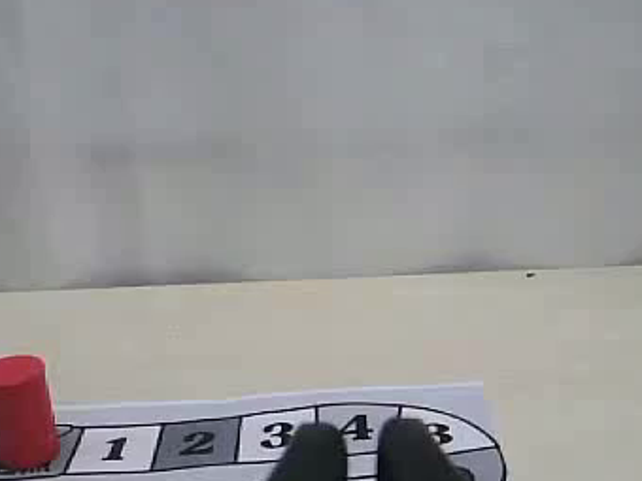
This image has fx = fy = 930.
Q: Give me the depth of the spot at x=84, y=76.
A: 26.5 inches
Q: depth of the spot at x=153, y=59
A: 26.3 inches
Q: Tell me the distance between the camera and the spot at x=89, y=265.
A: 29.1 inches
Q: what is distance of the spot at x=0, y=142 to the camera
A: 27.4 inches
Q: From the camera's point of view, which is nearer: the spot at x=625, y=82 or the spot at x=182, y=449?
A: the spot at x=182, y=449
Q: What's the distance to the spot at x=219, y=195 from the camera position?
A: 28.0 inches
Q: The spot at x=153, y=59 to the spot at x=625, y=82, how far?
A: 13.3 inches
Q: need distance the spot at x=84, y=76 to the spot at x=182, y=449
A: 11.6 inches
